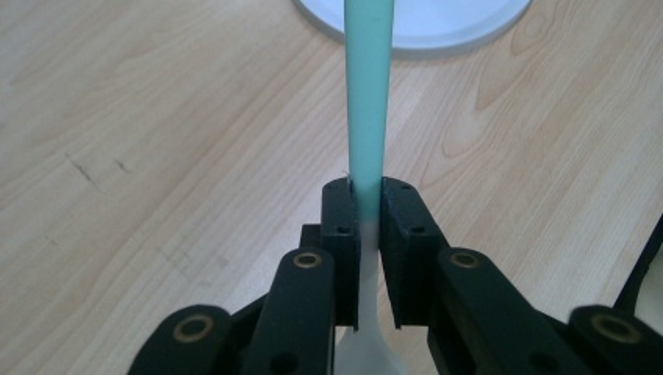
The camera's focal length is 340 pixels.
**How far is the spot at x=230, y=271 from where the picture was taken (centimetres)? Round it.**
21 cm

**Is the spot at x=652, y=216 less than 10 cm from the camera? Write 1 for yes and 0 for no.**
0

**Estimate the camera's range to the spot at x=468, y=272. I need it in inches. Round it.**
3 in

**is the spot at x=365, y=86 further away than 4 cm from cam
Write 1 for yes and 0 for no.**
1

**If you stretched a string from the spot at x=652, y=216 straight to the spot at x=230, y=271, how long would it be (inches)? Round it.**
10 in

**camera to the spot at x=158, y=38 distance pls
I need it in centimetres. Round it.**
26 cm

